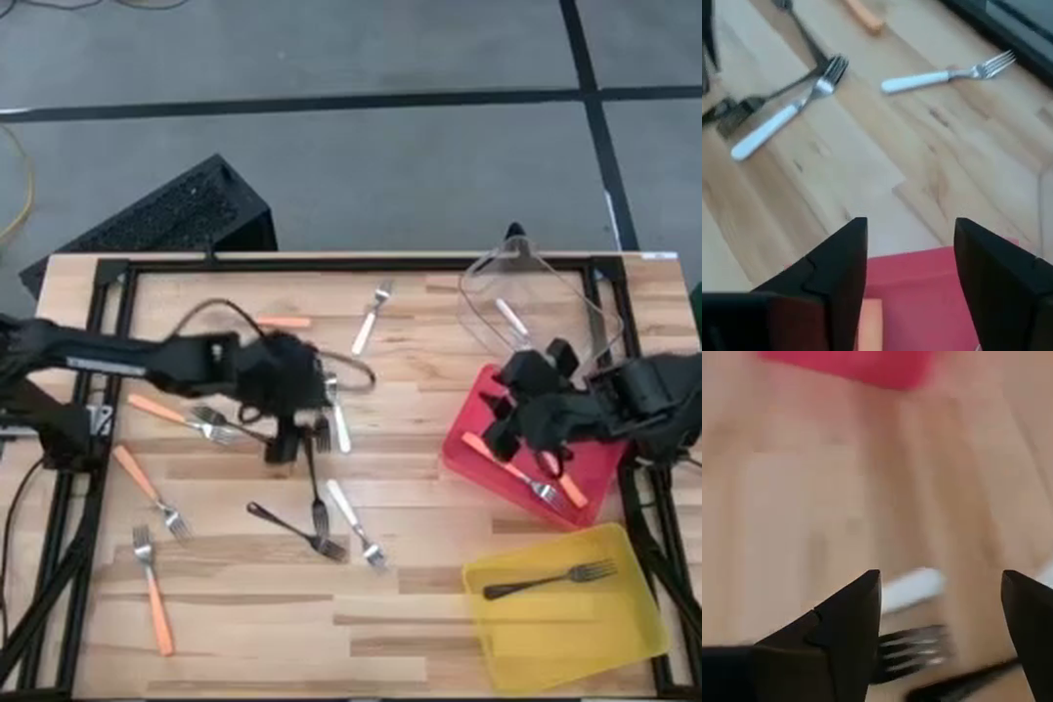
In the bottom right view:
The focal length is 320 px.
Operator: Which direction, left or right, aligns the end effector with the white handle located at (912, 586)?
Robot: left
Operator: Measure how far the white handle located at (912, 586) sits above or below the gripper's centerline in the wrist view. Use centimeters.
Robot: down 4.2 centimeters
Operator: how far do the fingers have to go forward to get to the white handle located at (912, 586)
Use centimeters.
Robot: around 7.1 centimeters
